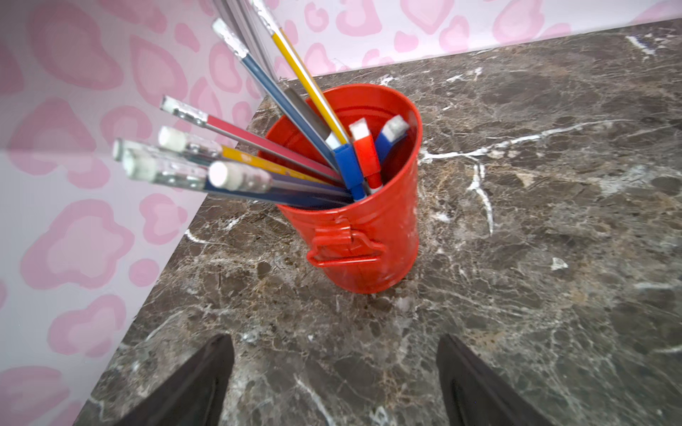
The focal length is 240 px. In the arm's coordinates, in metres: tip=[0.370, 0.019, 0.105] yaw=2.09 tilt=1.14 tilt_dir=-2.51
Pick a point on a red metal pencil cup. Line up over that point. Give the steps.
Red metal pencil cup: at (369, 251)
Going straight down, the gripper lands at: (363, 373)
Error right in the image ≈ 0.017 m
Error up in the image ≈ 0.046 m
Image right, in the arm's axes = (cos(yaw), sin(yaw)) = (cos(2.09), sin(2.09)) = (-0.496, 0.868)
Image up, in the arm's axes = (-sin(yaw), cos(yaw)) = (-0.868, -0.496)
Move = error right × image right + error up × image up = 0.017 × (-0.496, 0.868) + 0.046 × (-0.868, -0.496) = (-0.048, -0.008) m
Goal = tip + move = (0.370, 0.019) + (-0.048, -0.008) = (0.322, 0.011) m
Length of the move = √((-0.048)² + (-0.008)²) = 0.049 m
Lined up to begin with (within 0.02 m)? 0.049 ≥ 0.02, so no
